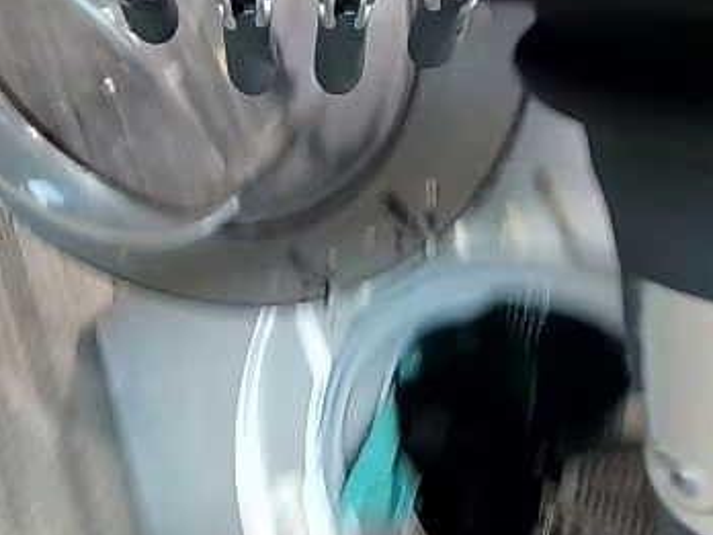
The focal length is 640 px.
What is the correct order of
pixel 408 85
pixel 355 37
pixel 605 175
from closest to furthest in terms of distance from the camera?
pixel 605 175 < pixel 355 37 < pixel 408 85

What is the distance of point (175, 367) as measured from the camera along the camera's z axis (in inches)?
24.32

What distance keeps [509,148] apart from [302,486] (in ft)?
1.09

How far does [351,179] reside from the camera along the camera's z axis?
0.39 meters

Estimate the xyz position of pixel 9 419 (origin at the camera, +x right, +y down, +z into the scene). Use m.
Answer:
(-0.331, 0.145, 0.599)

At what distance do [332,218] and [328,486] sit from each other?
0.789ft

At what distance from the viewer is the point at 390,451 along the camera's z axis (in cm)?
53.5

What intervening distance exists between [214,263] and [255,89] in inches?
11.77

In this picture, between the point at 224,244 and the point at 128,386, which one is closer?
the point at 224,244

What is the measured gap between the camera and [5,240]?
0.64 m

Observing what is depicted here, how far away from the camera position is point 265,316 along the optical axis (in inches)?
21.13

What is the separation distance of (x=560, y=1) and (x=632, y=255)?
0.04 meters

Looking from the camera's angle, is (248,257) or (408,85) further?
(248,257)

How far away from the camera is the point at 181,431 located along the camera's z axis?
616 mm

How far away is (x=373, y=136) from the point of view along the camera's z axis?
372 millimetres

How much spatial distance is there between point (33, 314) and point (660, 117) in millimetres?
685

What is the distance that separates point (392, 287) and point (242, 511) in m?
0.26

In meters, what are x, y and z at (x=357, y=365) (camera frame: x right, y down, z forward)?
(0.000, 0.078, 0.512)

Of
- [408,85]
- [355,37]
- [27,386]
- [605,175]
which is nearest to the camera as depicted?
[605,175]

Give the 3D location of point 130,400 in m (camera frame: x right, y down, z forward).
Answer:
(-0.238, 0.140, 0.667)

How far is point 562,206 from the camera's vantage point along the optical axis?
0.40 metres

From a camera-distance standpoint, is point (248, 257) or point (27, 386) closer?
point (248, 257)

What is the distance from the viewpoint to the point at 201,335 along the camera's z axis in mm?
591
